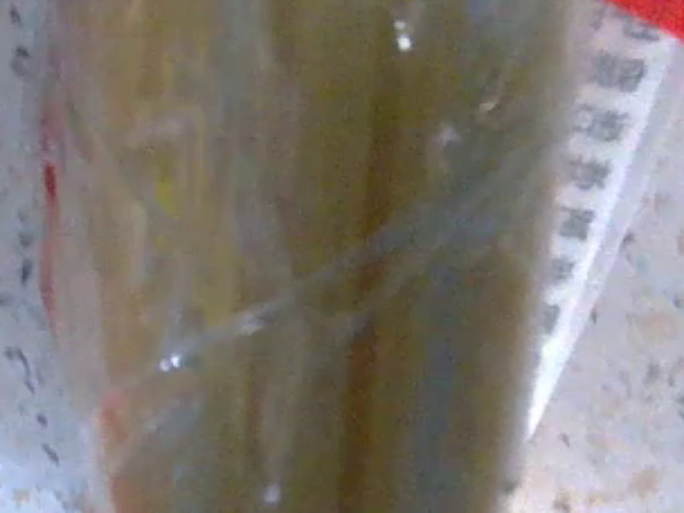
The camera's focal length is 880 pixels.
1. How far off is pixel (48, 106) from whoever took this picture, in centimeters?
Around 10.6 cm.
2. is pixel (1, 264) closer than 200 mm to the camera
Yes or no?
yes
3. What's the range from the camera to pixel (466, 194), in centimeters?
I'd estimate 6.5 cm.
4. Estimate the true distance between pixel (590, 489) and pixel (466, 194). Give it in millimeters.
Close to 58 mm.
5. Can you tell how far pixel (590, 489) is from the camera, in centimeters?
The camera is 10.8 cm from pixel (590, 489).
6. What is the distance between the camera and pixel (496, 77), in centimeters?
Looks like 6.8 cm.
